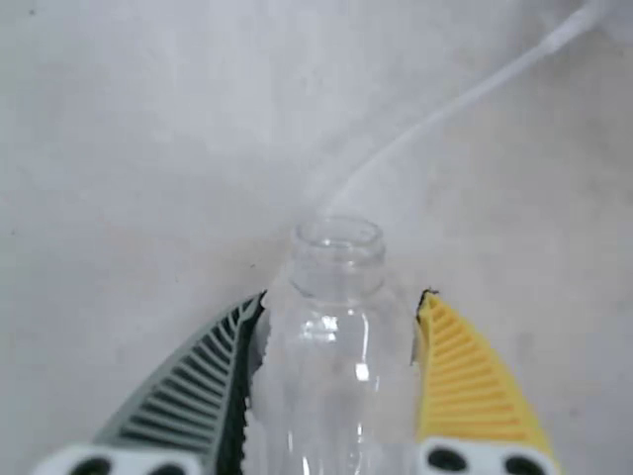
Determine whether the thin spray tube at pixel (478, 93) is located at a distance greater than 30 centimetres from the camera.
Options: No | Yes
No
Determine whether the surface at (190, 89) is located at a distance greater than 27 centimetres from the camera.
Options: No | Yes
No
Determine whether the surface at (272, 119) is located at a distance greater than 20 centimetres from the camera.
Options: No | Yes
No
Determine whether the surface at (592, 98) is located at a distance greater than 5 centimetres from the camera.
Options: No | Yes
Yes
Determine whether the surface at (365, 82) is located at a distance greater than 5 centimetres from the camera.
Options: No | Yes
Yes
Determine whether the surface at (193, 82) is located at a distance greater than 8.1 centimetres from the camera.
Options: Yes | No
Yes
